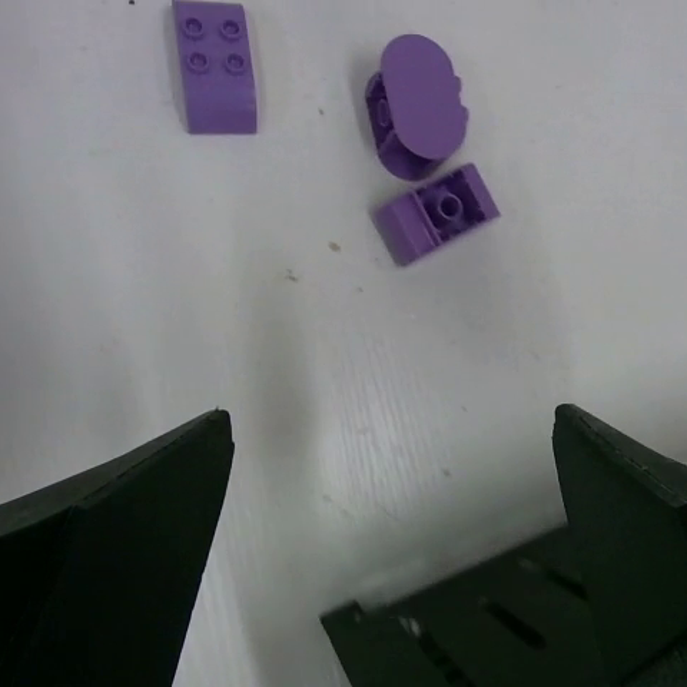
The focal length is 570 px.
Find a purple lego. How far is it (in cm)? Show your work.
Location: (213, 49)
Endpoints: (180, 71), (251, 61)
Apparent span = sqrt((251 - 180)^2 + (71 - 61)^2) = 72 px
True span ≈ 3.1 cm
Depth = focal length * true span / apparent span = 570 * 3.1 / 72 = 24.5 cm
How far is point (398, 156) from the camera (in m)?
0.287
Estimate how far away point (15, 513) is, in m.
0.082
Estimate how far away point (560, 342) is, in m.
0.323
